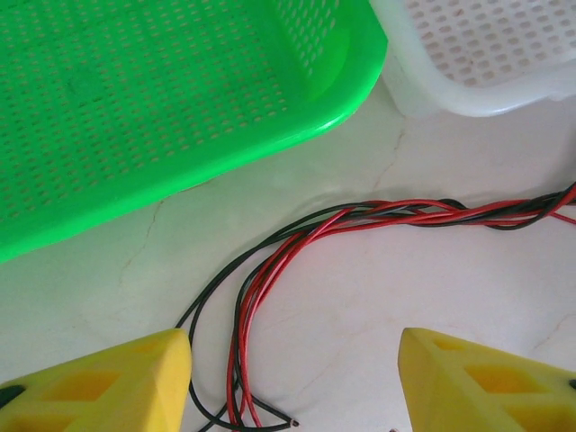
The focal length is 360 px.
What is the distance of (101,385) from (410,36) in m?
0.185

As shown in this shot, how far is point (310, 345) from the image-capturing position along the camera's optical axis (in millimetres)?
248

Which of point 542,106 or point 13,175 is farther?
point 542,106

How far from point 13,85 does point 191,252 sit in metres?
0.187

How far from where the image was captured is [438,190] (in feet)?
0.876

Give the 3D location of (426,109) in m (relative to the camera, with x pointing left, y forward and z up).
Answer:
(-0.098, 0.252, 0.076)

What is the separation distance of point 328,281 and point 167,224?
0.123 metres

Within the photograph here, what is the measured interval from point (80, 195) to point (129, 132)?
114mm

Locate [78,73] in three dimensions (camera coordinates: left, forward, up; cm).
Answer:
(16.1, 26.8, 10.9)

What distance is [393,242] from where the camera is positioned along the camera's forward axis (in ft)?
0.855

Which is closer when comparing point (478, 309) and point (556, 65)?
point (556, 65)

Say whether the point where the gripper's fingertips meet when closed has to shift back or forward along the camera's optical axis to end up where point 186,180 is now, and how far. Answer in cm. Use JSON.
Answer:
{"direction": "forward", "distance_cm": 7.3}

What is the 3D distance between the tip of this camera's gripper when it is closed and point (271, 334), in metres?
0.162

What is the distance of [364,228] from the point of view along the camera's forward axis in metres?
0.258

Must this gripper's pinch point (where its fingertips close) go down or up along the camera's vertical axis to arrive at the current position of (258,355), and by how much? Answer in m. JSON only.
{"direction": "down", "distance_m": 0.062}

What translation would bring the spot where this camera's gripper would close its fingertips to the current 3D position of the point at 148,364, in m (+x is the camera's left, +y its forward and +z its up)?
(0.030, -0.022, 0.004)

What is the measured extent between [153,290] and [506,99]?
242 millimetres

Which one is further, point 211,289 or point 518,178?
point 518,178

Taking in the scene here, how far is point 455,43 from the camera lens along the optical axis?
0.913ft

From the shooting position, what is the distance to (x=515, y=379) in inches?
2.70

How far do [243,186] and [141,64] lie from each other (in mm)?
125

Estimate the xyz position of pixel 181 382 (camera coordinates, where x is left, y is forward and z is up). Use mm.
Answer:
(27, 88, -42)

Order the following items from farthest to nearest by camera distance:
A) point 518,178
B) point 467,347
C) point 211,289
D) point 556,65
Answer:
point 518,178 → point 211,289 → point 556,65 → point 467,347

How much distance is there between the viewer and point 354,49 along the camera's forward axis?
0.594 ft

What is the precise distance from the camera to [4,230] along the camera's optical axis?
159mm

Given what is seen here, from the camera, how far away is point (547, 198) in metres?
0.263

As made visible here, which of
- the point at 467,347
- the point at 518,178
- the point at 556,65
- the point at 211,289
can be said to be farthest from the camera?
the point at 518,178
